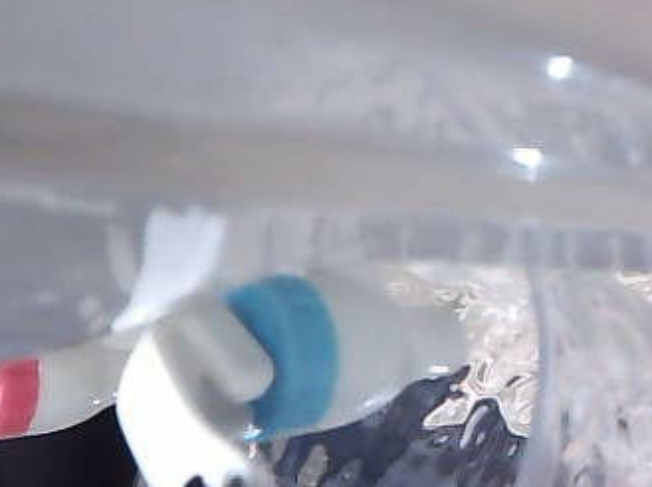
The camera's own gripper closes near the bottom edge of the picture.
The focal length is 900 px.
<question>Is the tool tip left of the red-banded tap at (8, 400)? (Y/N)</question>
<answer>N</answer>
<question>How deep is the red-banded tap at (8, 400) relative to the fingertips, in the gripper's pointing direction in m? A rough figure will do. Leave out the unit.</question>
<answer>0.08</answer>
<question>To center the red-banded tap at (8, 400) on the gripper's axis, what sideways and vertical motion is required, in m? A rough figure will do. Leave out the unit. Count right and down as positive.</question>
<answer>-0.05, 0.08</answer>
